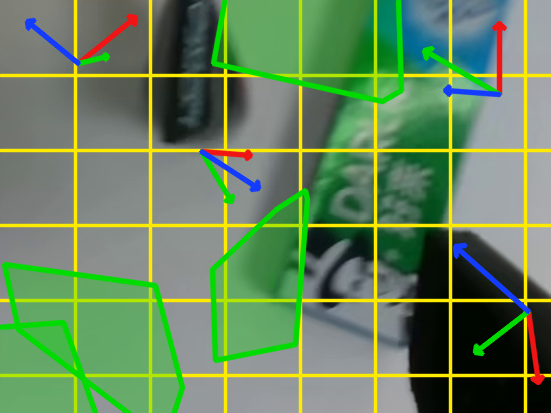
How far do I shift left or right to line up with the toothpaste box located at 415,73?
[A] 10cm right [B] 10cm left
A
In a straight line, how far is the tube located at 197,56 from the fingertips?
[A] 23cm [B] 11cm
A
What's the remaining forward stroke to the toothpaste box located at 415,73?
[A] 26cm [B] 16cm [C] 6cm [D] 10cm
A
